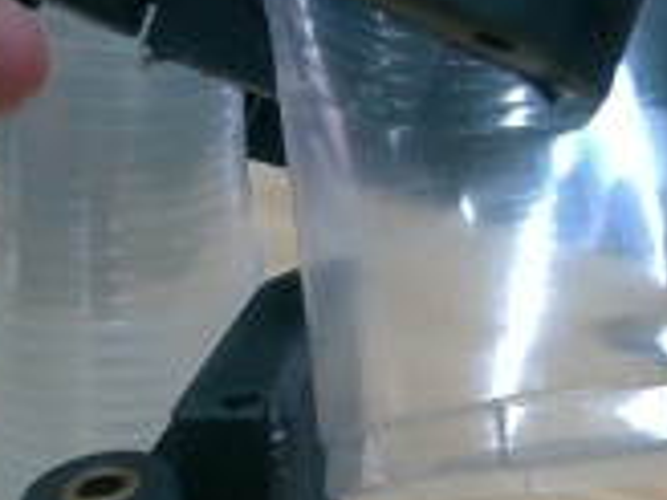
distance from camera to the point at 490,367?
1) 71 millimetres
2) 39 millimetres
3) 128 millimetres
1
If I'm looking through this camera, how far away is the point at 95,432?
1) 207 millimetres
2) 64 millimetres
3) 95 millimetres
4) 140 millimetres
1
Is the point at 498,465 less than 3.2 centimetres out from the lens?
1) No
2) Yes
1
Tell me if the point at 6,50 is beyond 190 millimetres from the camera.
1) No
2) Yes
1
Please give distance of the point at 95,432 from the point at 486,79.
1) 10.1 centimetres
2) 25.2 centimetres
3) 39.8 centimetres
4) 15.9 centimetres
4
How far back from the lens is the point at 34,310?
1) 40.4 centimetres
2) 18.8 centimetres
2
